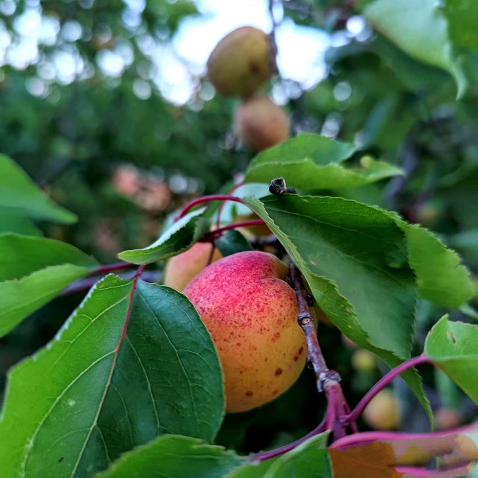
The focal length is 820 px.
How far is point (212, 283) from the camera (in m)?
0.25
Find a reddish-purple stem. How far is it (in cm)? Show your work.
Position in the image: (384, 383)
Opposite edges: (347, 418), (423, 354)
Size in pixels = √((423 − 347)² + (418 − 354)²) = 99 px
Physical size ≈ 2.7 cm
Distance = focal length × physical size ÷ size in pixels = 820 × 2.7 ÷ 99 = 22.4 cm
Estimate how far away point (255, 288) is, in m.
0.25
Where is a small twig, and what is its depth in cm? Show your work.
Position in the image: (321, 367)
Opposite edges: (291, 261), (344, 436)
Size in pixels = √((344 − 291)² + (436 − 261)²) = 183 px
Physical size ≈ 4.9 cm
Distance = focal length × physical size ÷ size in pixels = 820 × 4.9 ÷ 183 = 22.0 cm
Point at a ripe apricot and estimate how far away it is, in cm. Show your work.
Position in the image: (251, 325)
Opposite edges: (234, 254), (267, 401)
Size in pixels = √((267 − 234)² + (401 − 254)²) = 151 px
Physical size ≈ 4.5 cm
Distance = focal length × physical size ÷ size in pixels = 820 × 4.5 ÷ 151 = 24.4 cm
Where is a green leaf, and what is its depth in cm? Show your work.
Position in the image: (352, 269)
Opposite edges: (293, 194), (429, 411)
Size in pixels = √((429 − 293)² + (411 − 194)²) = 256 px
Physical size ≈ 8.0 cm
Distance = focal length × physical size ÷ size in pixels = 820 × 8.0 ÷ 256 = 25.6 cm
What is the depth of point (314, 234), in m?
0.26
